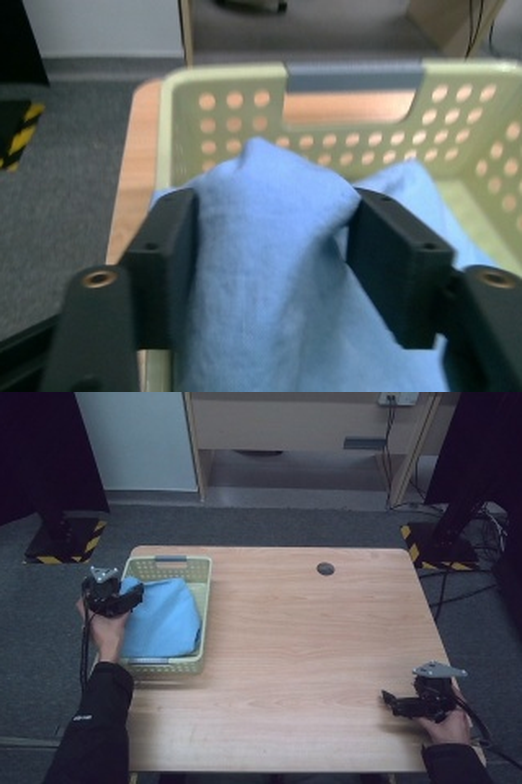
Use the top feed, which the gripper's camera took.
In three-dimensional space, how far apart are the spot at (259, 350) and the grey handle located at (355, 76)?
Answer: 16.4 cm
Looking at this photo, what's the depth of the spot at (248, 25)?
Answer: 172.6 cm
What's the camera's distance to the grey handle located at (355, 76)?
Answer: 19.8 cm
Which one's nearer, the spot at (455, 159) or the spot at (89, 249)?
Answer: The spot at (455, 159)
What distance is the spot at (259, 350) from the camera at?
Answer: 7.9 cm
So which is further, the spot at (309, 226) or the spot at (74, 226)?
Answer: The spot at (74, 226)
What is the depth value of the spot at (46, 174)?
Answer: 104.0 cm
